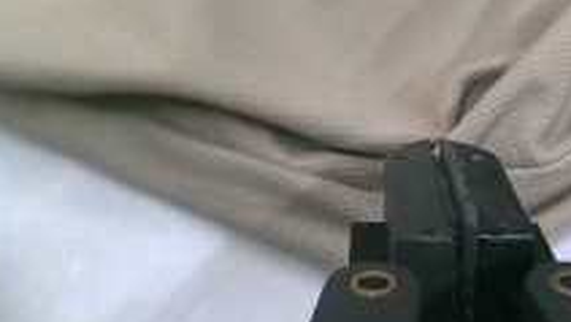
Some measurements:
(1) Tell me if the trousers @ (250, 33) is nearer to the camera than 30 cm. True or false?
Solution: True.
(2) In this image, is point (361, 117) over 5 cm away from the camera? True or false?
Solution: True.
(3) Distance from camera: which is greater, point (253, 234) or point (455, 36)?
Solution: point (455, 36)
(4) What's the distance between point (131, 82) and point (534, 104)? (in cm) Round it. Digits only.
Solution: 8
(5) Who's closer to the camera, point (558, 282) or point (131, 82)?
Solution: point (558, 282)
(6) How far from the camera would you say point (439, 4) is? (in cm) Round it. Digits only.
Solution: 14
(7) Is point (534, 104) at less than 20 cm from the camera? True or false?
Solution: True.
